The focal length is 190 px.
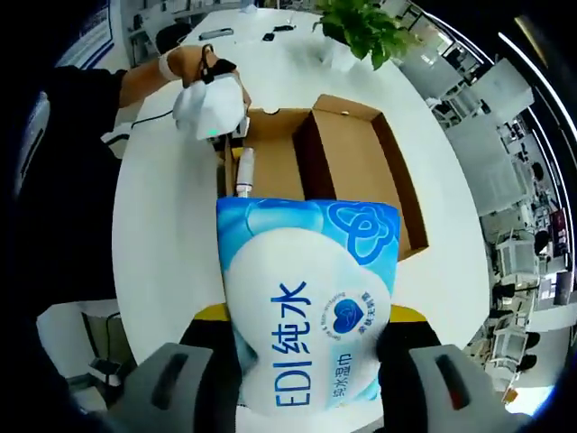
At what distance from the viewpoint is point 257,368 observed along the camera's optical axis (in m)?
0.066

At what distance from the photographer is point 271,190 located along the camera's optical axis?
35.6cm

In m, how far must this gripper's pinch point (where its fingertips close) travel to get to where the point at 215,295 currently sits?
0.232

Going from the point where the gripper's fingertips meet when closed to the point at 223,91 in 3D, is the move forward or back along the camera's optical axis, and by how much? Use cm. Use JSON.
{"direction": "forward", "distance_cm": 3.9}

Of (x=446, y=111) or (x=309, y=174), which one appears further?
(x=446, y=111)

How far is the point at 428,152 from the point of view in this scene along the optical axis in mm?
540

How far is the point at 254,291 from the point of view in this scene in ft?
0.229

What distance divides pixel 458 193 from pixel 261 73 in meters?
0.806

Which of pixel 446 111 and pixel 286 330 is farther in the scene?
pixel 446 111

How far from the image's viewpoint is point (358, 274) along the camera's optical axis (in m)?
0.076

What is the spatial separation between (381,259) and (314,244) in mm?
33

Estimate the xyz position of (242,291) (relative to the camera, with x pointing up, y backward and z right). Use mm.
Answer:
(-29, -70, -24)

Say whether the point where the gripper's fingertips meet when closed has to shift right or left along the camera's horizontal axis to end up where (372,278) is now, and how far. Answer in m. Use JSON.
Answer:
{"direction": "right", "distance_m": 0.020}

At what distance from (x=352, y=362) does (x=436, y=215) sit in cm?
55.1

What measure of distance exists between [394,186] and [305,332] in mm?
345

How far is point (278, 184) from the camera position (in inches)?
14.25

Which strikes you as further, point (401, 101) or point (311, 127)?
point (401, 101)

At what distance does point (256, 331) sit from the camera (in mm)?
67

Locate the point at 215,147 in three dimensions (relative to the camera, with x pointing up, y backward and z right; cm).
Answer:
(12.8, -29.5, -15.3)

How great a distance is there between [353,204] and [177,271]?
1.061 feet

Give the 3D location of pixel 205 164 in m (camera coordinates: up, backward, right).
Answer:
(0.112, -0.338, -0.194)

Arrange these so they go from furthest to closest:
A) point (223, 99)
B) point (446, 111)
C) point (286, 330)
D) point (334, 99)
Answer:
point (446, 111) → point (334, 99) → point (223, 99) → point (286, 330)

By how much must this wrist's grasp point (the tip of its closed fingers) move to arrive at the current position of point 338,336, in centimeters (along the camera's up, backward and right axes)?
(0.5, 5.7, 0.5)

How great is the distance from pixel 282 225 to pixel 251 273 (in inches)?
0.94

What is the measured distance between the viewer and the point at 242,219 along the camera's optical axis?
0.082m

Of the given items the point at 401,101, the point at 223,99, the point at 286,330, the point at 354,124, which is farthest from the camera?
the point at 401,101

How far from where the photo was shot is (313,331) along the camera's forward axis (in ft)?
0.227
